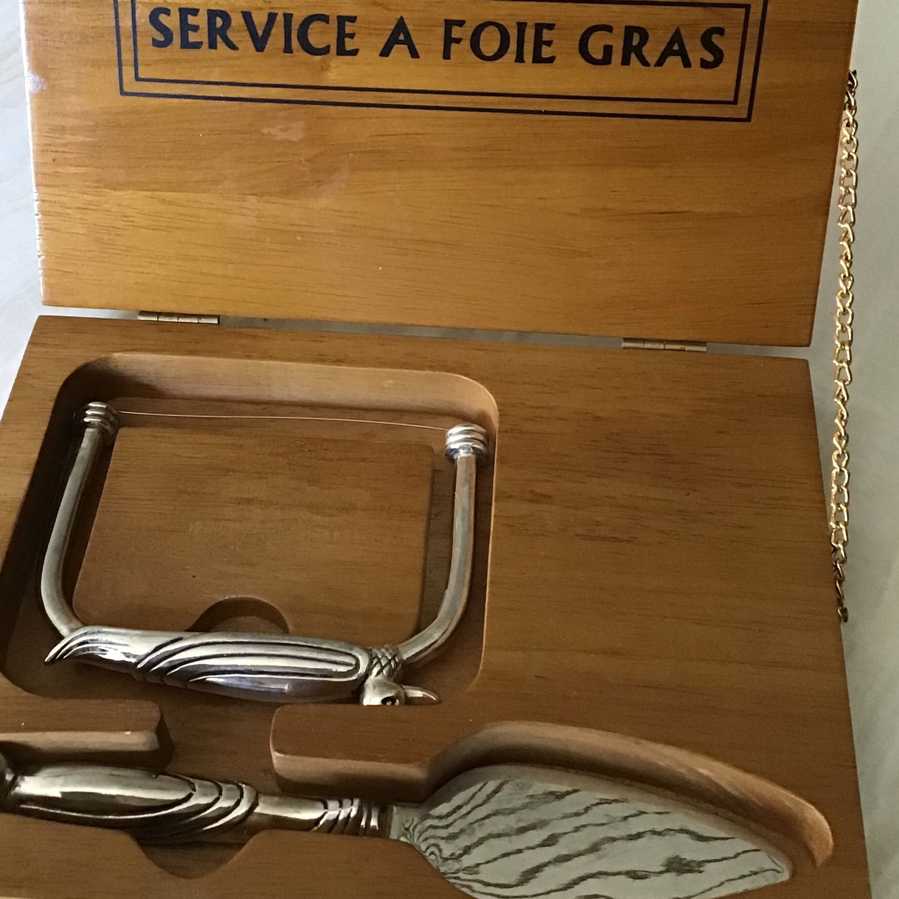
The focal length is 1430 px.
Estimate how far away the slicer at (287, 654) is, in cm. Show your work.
Endpoints: (45, 549), (471, 570)
True size ≈ 11.7 cm
Size in the image = √((471 - 45)² + (570 - 549)²) = 427 px
Depth = focal length × true size / size in the image = 1430 × 11.7 / 427 = 39.2 cm
